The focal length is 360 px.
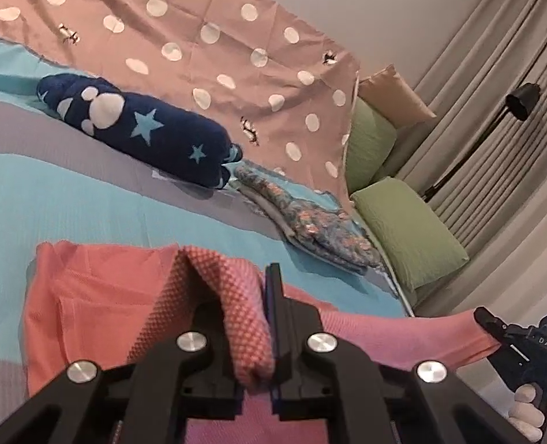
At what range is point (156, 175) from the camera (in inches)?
19.71

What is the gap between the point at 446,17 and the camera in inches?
59.08

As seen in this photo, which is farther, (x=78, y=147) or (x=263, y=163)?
(x=263, y=163)

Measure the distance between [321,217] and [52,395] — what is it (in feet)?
1.952

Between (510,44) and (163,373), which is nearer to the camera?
(163,373)

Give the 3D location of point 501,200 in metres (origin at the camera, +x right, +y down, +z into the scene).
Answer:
(0.945, -0.062, 1.250)

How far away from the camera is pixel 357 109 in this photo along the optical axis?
1.464 m

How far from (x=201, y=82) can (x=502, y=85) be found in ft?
4.549

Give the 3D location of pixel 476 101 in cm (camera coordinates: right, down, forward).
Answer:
(99.3, -55.0, 143.8)

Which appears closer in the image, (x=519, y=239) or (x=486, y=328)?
(x=486, y=328)

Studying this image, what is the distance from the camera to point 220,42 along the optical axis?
1058mm

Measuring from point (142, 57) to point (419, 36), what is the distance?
4.648ft

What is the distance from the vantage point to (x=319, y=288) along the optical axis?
1.823 ft

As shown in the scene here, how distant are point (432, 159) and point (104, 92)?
1523 millimetres

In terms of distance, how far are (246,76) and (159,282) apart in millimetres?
953

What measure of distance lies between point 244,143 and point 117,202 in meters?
0.647

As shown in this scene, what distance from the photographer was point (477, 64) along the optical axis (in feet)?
4.777

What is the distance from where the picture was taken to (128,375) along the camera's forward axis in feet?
0.244

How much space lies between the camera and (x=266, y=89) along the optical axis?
115.5 cm

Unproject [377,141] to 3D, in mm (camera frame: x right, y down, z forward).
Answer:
(485, -365, 1574)

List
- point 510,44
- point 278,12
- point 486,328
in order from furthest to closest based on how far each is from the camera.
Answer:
1. point 510,44
2. point 278,12
3. point 486,328

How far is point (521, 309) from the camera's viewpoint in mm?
1126

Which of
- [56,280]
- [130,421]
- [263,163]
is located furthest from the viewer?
[263,163]
